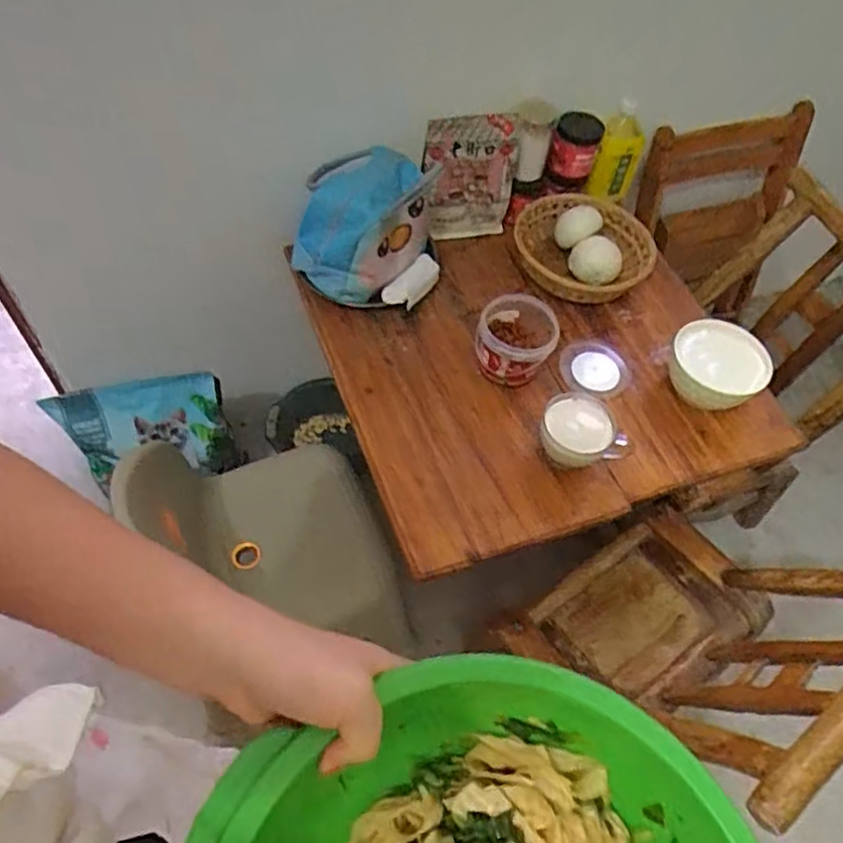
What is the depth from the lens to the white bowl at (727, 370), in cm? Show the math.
Edge pixels: (667, 364), (773, 365)
Real size parallel to the image plane ~ 16.6 cm
Size in pixels = sqrt((773 - 667)**2 + (365 - 364)**2) = 106 px
Focal length ~ 670 px
Depth = focal length * real size / size in pixels = 670 * 16.6 / 106 = 104.9 cm
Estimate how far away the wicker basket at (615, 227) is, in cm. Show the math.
Edge pixels: (514, 247), (657, 247)
Real size parallel to the image plane ~ 26.1 cm
Size in pixels = 657 - 514 = 143 px
Depth = focal length * real size / size in pixels = 670 * 26.1 / 143 = 122.3 cm
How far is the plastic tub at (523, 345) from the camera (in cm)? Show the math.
Edge pixels: (517, 293), (517, 386)
Real size parallel to the image plane ~ 14.5 cm
Size in pixels = 386 - 293 = 93 px
Depth = focal length * real size / size in pixels = 670 * 14.5 / 93 = 104.5 cm
